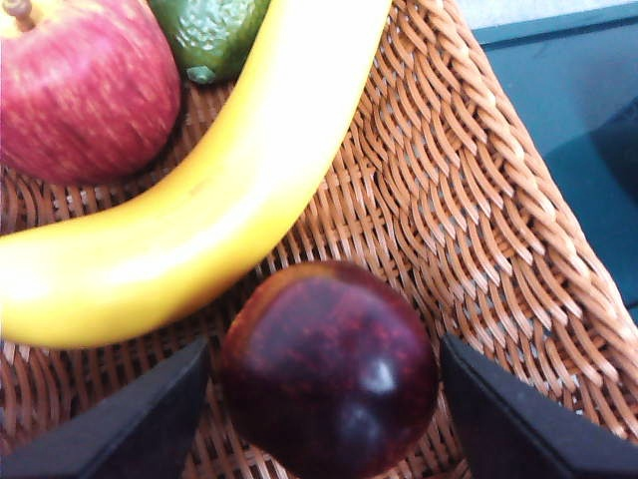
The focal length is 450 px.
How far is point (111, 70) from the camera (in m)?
0.129
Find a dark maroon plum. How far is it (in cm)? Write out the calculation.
Pixel: (329, 369)
Edge pixels: (243, 307), (418, 439)
Size in pixels = √((418 - 243)² + (439 - 307)²) = 219 px
Actual size ≈ 5.5 cm
Depth = focal length · actual size / size in pixels = 450 · 5.5 / 219 = 11.3 cm
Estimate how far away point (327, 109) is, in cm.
14.4
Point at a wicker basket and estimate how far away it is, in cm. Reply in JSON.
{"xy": [478, 199], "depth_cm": 15.3}
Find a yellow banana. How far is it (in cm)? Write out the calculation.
Pixel: (198, 189)
Edge pixels: (22, 342), (383, 28)
Size in pixels = √((383 - 22)² + (342 - 28)²) = 478 px
Actual size ≈ 14.4 cm
Depth = focal length · actual size / size in pixels = 450 · 14.4 / 478 = 13.6 cm
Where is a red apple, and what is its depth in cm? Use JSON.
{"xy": [85, 91], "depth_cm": 12.6}
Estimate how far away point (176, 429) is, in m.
0.101
